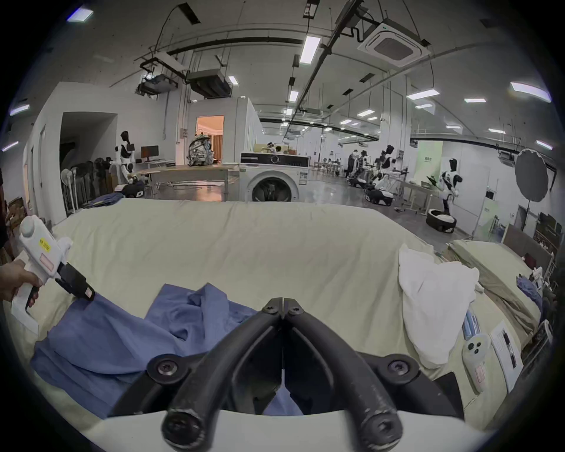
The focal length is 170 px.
- please estimate depth for the point at 299,285
In centimeters, please. Number only.
= 33.8
- Less than 80 centimeters between the lens and the point at 329,263? Reply YES or NO.
= YES.
- Can you tell how far the point at 387,308 is from the camera in centimeters? Number only.
= 27.4
- Compute the depth of the point at 145,150 in camera coordinates. In centimeters, please. Number only.
= 358.4
- What's the distance to the point at 272,242 from the camera position in centimeters? Number only.
= 49.8
- How far does the camera sit from the point at 251,128 in centimeters? Number only.
= 630.6
- For this image, is the point at 424,210 less than 600 centimeters away from the camera? Reply YES or NO.
= YES.
